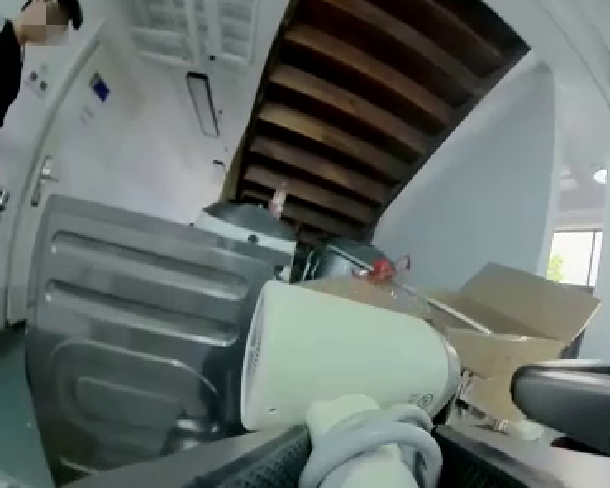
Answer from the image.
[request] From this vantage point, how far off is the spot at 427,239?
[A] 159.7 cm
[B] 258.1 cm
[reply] A
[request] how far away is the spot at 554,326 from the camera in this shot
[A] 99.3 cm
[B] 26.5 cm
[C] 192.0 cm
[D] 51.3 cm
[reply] D
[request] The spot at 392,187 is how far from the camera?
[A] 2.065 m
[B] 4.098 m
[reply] A
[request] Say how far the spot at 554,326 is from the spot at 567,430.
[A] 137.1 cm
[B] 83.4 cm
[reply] B
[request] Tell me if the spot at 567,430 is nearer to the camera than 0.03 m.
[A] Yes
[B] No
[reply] B
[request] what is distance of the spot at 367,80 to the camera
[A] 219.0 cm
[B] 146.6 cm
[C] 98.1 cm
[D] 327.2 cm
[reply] B
